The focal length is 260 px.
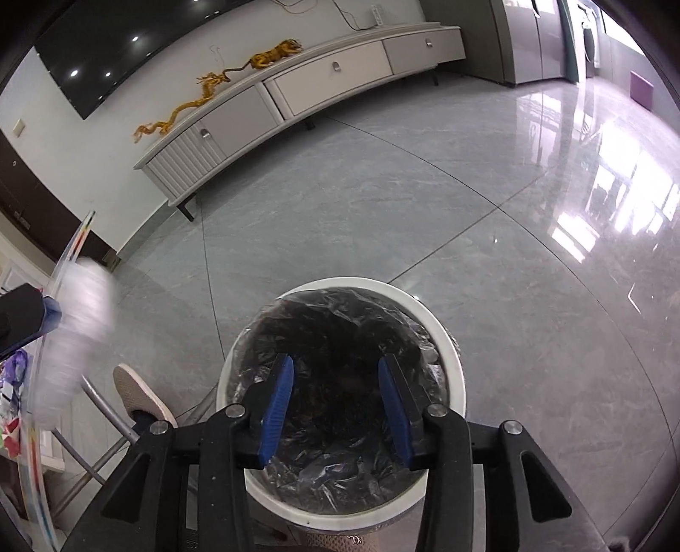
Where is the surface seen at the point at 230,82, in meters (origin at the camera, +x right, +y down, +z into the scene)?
(-0.499, -0.917, 0.896)

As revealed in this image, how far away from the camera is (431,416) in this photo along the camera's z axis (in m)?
0.072

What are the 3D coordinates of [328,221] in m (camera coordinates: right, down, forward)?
(-0.033, -0.158, 0.742)

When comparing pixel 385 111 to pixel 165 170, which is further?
pixel 385 111

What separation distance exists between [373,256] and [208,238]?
68.2cm

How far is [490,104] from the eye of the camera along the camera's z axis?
0.898m

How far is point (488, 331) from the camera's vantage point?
43.6 cm

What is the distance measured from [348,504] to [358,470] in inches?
1.49

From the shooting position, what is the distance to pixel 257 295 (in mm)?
677

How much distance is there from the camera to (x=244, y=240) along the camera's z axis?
0.834 metres

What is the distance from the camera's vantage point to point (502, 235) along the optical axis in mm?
535

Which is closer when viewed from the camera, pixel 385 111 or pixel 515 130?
pixel 515 130

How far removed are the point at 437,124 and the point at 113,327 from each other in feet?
5.755

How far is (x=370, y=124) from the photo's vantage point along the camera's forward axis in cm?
102.3

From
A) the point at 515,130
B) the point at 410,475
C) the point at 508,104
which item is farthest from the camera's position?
the point at 508,104

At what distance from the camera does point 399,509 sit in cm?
13.9

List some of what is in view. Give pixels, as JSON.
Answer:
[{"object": "wrap", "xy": [80, 323]}]

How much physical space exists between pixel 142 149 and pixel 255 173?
26.56 inches
